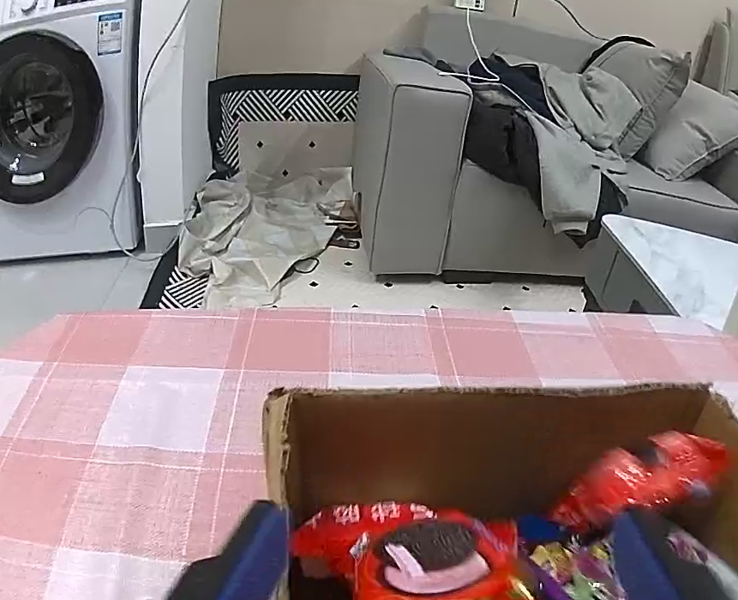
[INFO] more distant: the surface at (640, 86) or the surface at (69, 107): surface at (640, 86)
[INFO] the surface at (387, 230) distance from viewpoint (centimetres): 164
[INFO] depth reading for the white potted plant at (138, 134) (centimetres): white potted plant not visible
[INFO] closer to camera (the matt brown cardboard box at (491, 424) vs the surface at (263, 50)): matt brown cardboard box at (491, 424)
